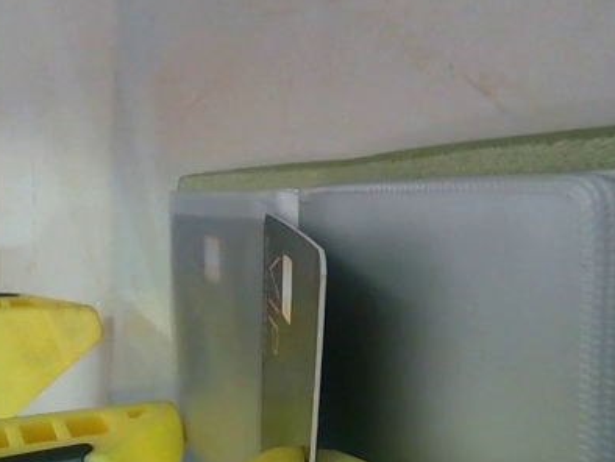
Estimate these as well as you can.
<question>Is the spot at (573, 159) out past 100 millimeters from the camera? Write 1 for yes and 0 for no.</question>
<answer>0</answer>
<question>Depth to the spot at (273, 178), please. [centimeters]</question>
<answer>About 13.7 centimeters.</answer>
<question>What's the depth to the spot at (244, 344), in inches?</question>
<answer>The camera is 5.4 inches from the spot at (244, 344).</answer>
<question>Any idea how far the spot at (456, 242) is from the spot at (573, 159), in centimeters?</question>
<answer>They're about 1.9 centimeters apart.</answer>
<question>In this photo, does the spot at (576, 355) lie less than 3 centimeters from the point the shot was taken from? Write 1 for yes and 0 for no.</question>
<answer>0</answer>
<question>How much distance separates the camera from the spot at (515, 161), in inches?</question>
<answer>Close to 3.4 inches.</answer>
